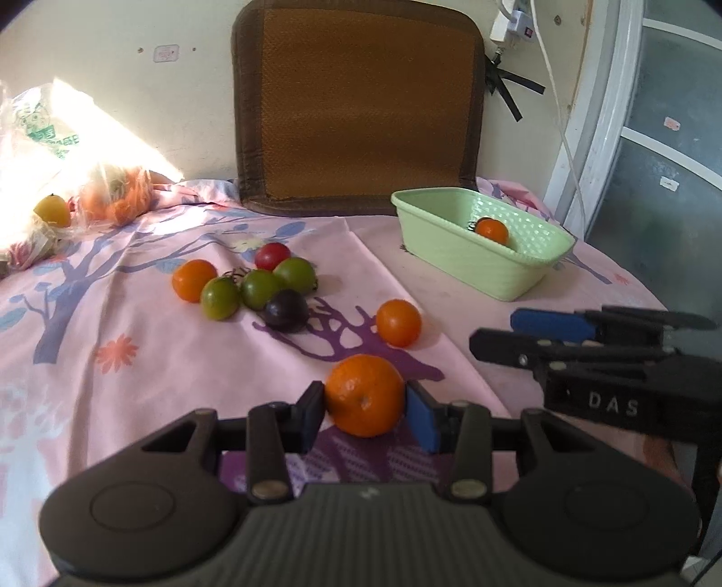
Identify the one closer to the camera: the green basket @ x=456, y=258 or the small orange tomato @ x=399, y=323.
Closer: the small orange tomato
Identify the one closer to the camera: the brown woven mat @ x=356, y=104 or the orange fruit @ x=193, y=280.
Closer: the orange fruit
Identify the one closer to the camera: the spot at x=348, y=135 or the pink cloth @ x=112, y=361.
Closer: the pink cloth @ x=112, y=361
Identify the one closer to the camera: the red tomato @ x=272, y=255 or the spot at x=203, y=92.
Closer: the red tomato @ x=272, y=255
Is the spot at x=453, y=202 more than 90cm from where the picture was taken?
No.
